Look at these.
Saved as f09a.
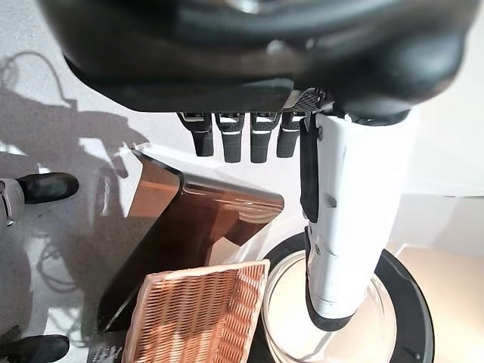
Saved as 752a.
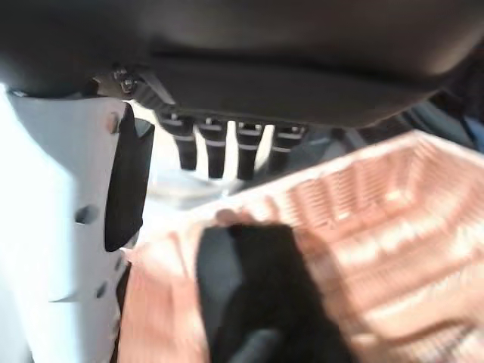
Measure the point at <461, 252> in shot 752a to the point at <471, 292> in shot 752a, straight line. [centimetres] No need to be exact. 4
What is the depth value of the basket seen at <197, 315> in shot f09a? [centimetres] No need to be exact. 46
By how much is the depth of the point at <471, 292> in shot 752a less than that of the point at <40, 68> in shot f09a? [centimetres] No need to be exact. 38
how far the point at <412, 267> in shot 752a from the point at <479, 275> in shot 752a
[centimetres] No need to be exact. 6
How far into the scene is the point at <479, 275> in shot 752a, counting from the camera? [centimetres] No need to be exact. 21
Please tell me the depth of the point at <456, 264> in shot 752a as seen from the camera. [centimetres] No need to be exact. 21
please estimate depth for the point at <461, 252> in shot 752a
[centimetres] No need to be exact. 22
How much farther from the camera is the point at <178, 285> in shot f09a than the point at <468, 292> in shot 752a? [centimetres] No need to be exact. 22
